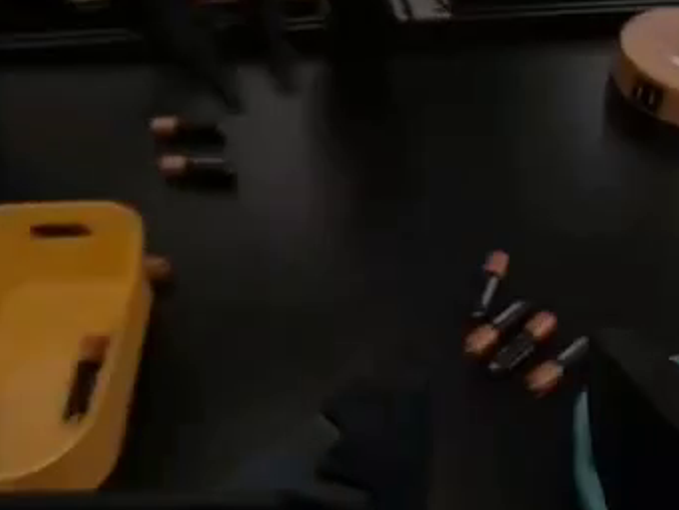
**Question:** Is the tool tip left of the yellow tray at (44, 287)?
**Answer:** no

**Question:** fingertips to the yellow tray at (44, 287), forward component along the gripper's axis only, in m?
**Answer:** Around 0.250 metres to go.

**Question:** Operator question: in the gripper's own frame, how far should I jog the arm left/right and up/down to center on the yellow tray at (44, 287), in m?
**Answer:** You'd move 0.239 metres to the left and 0.102 metres down.

